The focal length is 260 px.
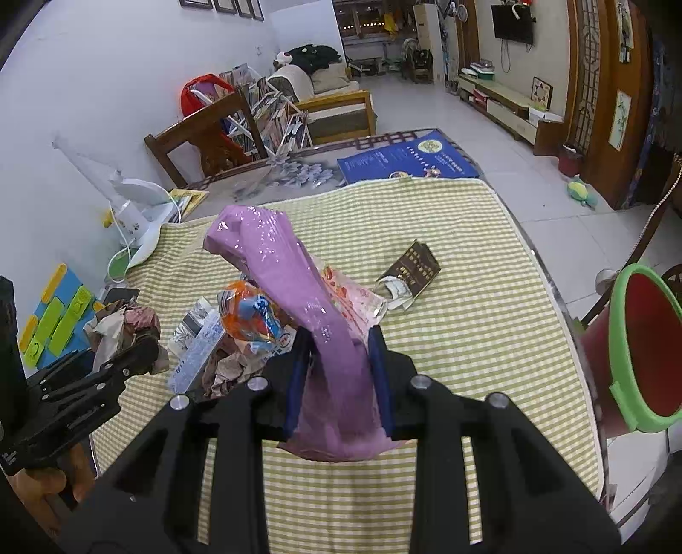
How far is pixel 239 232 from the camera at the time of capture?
112 mm

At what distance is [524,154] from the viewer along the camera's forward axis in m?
1.759

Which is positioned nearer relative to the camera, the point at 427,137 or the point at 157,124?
the point at 427,137

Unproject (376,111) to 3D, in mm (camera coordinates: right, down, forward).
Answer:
(450, -1918, 2809)

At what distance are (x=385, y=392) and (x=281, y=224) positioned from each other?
0.079 metres

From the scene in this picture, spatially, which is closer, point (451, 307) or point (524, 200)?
point (451, 307)

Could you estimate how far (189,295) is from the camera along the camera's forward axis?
385mm

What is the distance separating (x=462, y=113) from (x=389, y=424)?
11.160ft

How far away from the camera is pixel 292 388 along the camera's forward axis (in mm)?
78

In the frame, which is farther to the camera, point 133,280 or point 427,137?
point 427,137

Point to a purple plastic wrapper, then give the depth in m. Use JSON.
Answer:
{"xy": [299, 298], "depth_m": 0.096}

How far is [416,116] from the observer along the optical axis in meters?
2.543

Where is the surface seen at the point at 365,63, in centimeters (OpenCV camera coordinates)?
(57.3, -444.5, 442.2)

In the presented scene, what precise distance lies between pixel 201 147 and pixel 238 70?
2.673 feet

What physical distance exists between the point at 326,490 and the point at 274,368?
0.204 meters

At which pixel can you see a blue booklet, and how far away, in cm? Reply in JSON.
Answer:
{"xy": [405, 160], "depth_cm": 49.9}

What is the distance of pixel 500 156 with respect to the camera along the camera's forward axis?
1.780 m

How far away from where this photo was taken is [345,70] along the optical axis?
2629 mm

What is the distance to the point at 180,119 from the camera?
795 mm
